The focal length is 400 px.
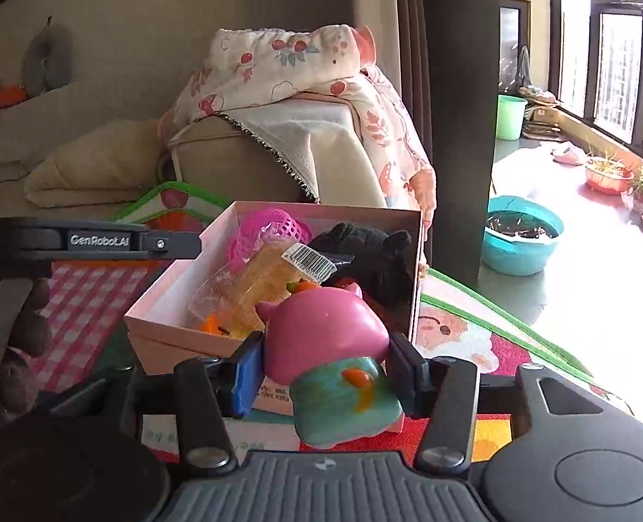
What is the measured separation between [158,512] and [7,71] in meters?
2.00

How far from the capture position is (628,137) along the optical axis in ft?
6.54

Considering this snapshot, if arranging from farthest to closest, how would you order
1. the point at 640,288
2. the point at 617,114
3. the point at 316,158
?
the point at 617,114
the point at 640,288
the point at 316,158

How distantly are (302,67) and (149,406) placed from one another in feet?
1.70

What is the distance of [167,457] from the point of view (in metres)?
0.23

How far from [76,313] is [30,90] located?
4.601 ft

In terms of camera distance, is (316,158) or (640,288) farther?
(640,288)

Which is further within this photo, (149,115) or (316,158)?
(149,115)

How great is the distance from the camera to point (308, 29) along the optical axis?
1109 millimetres

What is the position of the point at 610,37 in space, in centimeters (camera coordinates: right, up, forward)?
(203.0, 154.6, 190.1)

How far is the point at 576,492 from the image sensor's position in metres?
0.04

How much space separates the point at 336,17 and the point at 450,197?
2.166 ft

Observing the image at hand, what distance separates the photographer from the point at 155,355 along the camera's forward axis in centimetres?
26.4

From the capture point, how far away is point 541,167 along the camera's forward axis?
7.023ft

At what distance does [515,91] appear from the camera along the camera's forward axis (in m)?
2.88

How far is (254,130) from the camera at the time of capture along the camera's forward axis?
1.526ft

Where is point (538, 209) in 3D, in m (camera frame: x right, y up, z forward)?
(0.828, 0.192, 1.352)

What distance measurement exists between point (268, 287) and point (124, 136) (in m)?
0.71

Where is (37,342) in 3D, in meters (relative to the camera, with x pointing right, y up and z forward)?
(-0.156, -0.046, 0.175)

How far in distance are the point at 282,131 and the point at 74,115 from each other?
3.427ft

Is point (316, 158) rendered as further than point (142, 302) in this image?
Yes

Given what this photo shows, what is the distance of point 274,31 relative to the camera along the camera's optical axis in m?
0.56

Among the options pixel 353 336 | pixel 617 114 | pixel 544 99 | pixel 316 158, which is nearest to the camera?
pixel 353 336
